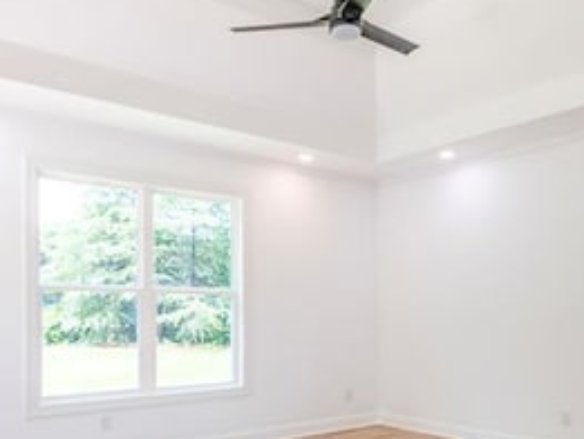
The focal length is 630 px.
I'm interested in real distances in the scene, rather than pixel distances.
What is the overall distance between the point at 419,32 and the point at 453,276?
2411mm

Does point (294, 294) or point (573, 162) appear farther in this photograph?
point (294, 294)

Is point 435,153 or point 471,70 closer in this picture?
point 471,70

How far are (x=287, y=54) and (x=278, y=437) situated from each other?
3409 mm

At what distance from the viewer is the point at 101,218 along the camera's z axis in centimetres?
516

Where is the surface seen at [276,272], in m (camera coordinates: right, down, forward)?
(-0.14, 0.53, 6.04)

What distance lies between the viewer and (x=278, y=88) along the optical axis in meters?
5.19

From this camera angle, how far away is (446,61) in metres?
4.92

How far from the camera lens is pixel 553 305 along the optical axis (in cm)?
516

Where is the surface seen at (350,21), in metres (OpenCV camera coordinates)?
(0.31, -1.00, 3.42)

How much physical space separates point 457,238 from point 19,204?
3830 mm

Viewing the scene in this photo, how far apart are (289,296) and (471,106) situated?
239 cm

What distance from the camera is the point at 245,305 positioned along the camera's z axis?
575cm

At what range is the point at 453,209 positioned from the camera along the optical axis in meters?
6.15

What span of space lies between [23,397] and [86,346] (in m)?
0.60

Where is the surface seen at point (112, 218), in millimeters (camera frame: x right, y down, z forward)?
(-1435, 20, 5212)

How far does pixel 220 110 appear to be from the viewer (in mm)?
5108

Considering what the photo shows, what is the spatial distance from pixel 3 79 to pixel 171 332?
2332 millimetres

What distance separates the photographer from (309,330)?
6.20m

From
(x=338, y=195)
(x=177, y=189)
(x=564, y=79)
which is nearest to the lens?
(x=564, y=79)

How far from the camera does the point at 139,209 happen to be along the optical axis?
5.33 meters

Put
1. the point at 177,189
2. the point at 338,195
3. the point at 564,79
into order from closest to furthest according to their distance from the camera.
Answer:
1. the point at 564,79
2. the point at 177,189
3. the point at 338,195
